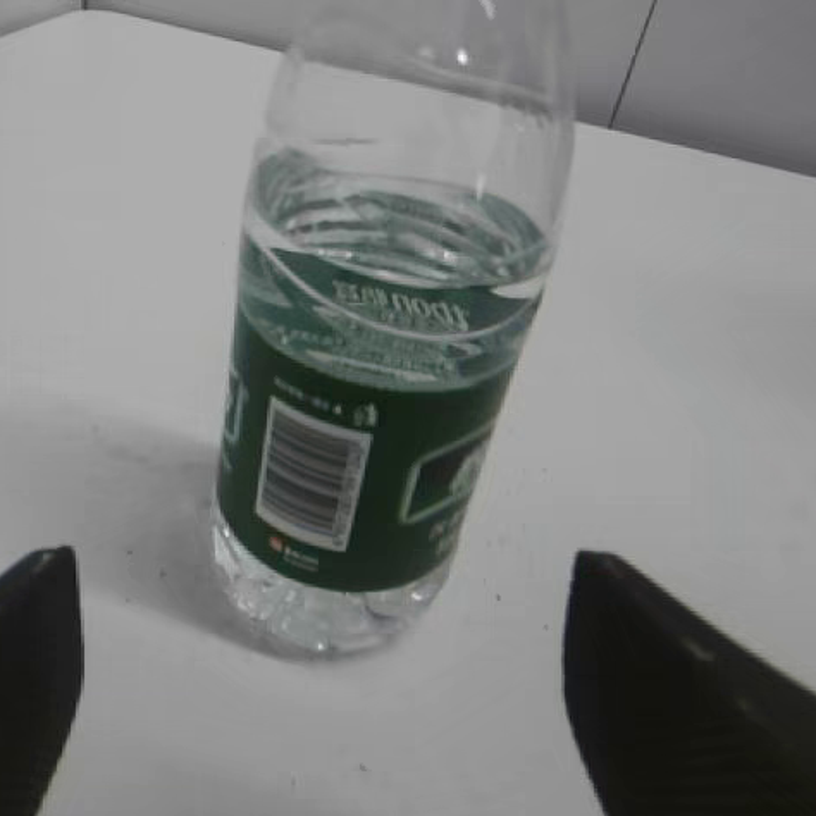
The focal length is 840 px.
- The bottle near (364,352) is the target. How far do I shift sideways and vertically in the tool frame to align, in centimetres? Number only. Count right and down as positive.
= 0.8, -2.4
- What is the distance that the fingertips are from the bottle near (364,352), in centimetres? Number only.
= 4.9
